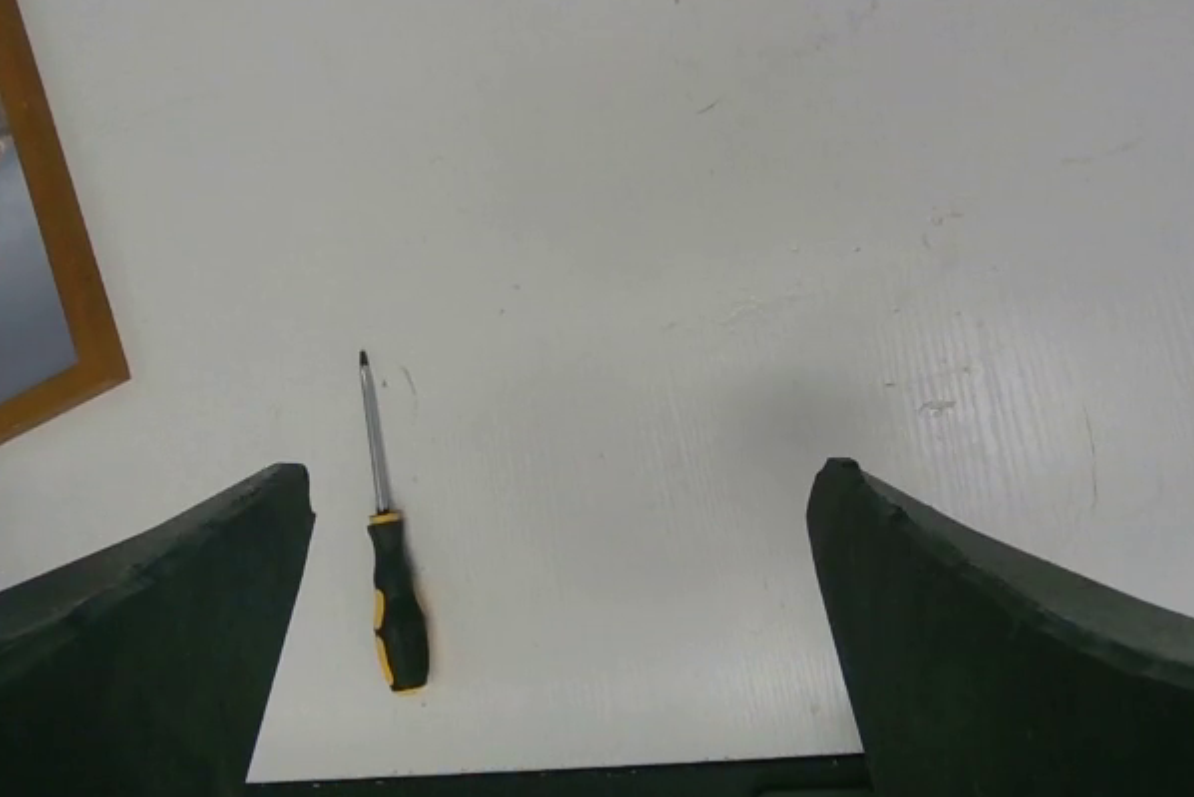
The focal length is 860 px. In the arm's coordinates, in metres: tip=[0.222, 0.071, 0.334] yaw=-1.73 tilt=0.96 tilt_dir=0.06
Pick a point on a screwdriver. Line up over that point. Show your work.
Screwdriver: pixel (394, 596)
Spot straight below the gripper: (735, 421)
Error right in the picture ≈ -0.192 m
Error up in the picture ≈ -0.101 m
Picture right, in the arm's axes = (cos(yaw), sin(yaw)) = (cos(-1.73), sin(-1.73)) = (-0.159, -0.987)
Picture up, in the arm's axes = (-sin(yaw), cos(yaw)) = (0.987, -0.159)
Move = error right * picture right + error up * picture up = -0.192 * (-0.159, -0.987) + (-0.101) * (0.987, -0.159) = (-0.069, 0.206) m
Target = tip + move = (0.222, 0.071) + (-0.069, 0.206) = (0.153, 0.277) m
Distance to move = sqrt((-0.069)^2 + 0.206^2) = 0.217 m
Lined up already (within 0.02 m)? 0.217 >= 0.02, so no
